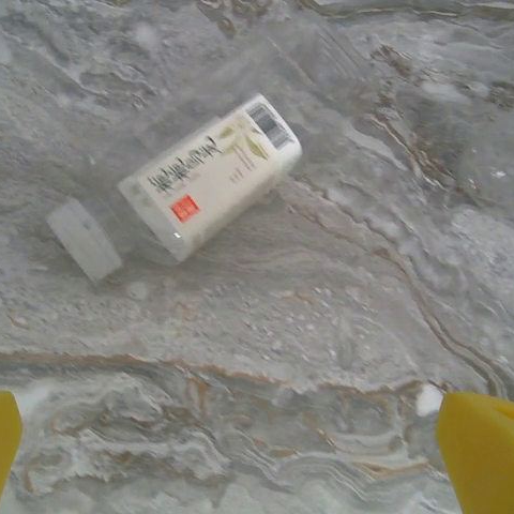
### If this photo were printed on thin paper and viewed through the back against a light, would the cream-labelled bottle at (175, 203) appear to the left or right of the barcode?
Right

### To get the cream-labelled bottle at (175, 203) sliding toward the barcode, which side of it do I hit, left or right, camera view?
Left

